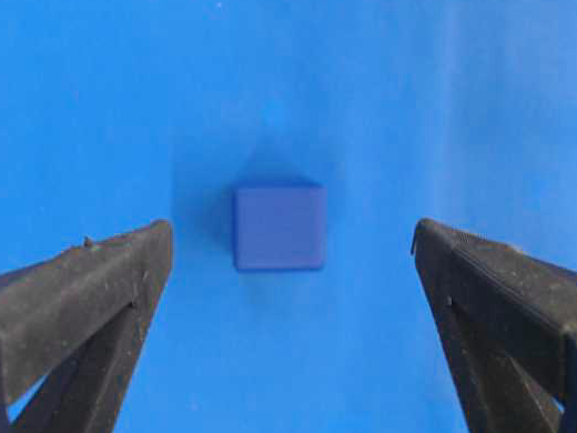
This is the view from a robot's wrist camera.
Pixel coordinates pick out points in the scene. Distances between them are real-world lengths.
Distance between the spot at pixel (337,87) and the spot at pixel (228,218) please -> approximately 3 in
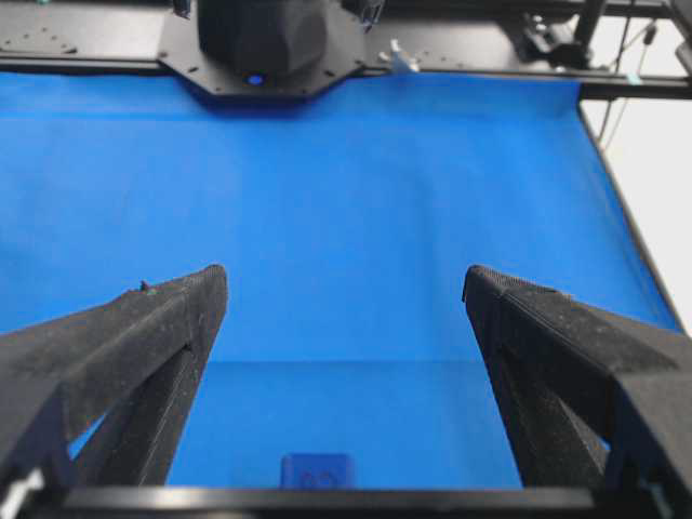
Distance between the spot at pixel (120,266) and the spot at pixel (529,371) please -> approximately 16 in
